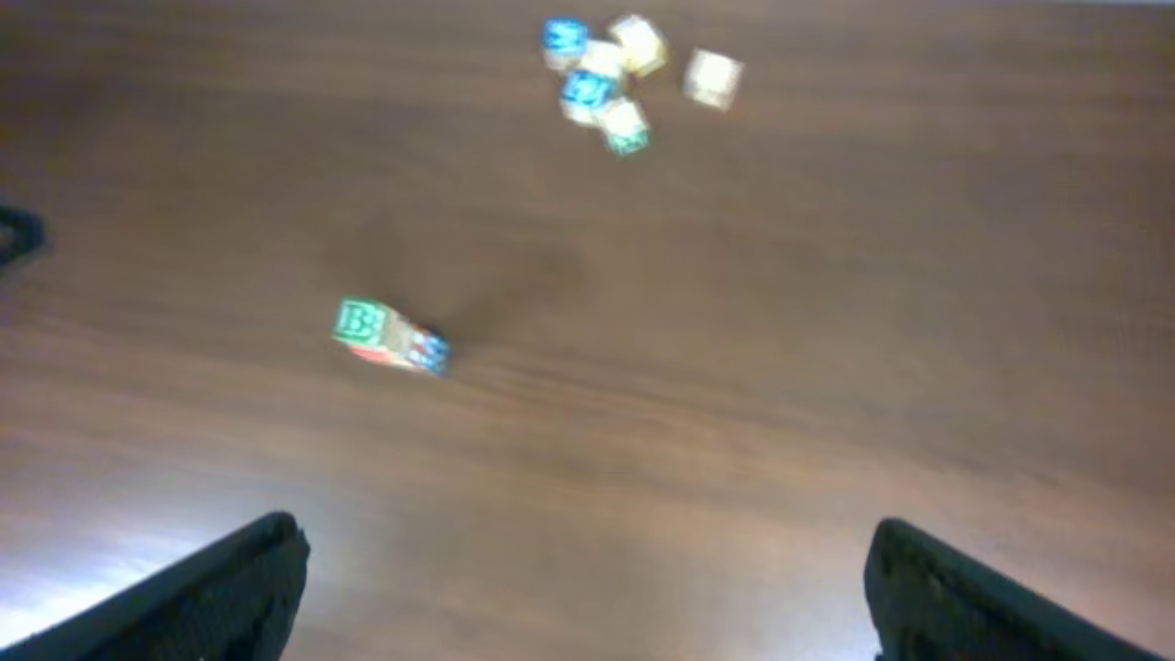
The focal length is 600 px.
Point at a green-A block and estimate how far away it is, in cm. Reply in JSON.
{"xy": [360, 322], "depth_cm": 40.6}
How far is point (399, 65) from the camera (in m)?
0.599
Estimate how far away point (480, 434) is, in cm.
50.1
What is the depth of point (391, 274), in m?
0.545
